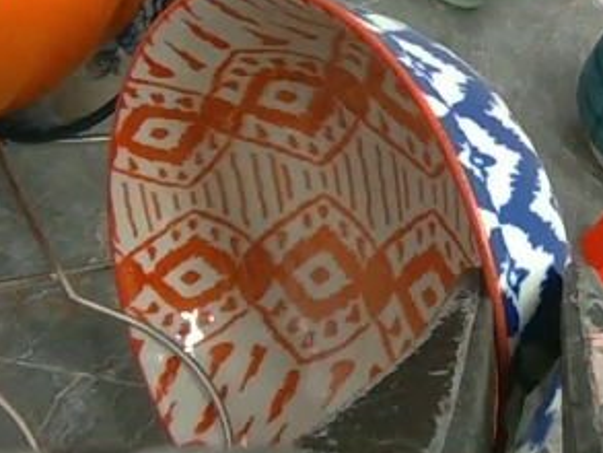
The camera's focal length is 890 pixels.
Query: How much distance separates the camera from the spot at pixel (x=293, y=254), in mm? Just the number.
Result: 204
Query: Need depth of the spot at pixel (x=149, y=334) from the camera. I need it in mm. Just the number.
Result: 213
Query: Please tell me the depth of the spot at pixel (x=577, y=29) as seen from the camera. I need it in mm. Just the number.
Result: 547
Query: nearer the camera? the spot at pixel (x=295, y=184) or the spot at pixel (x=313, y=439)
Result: spot at pixel (x=313, y=439)
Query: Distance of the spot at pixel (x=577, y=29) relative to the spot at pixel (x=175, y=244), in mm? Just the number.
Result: 412
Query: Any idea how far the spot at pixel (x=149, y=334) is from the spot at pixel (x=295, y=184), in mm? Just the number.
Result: 47
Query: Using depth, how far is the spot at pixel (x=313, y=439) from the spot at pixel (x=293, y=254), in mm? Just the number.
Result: 120
